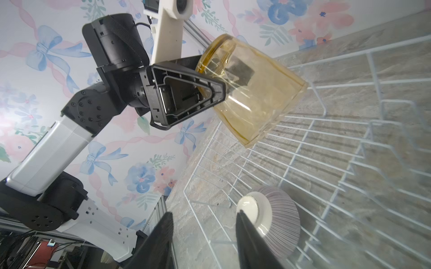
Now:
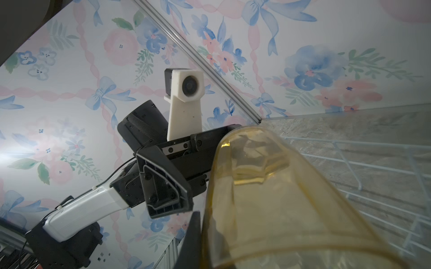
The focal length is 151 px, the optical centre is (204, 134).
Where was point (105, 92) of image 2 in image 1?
[50, 47]
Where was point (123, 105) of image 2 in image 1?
[77, 63]
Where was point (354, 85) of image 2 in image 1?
[327, 8]
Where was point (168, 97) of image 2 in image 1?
moved
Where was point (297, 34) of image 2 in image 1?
out of view
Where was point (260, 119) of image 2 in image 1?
hidden
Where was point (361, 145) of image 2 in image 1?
[329, 74]
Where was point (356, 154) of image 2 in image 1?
[324, 83]
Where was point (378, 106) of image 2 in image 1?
[349, 31]
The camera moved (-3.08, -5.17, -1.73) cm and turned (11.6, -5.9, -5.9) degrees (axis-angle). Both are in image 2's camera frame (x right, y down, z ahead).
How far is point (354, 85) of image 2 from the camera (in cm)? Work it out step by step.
In image 1: (327, 8)
Lens distortion: small, but non-square pixels can throw off triangulation
Estimated depth ≈ 37.3 cm
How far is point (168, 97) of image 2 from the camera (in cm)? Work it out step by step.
In image 1: it moved, so can't triangulate
Estimated depth ≈ 18.7 cm
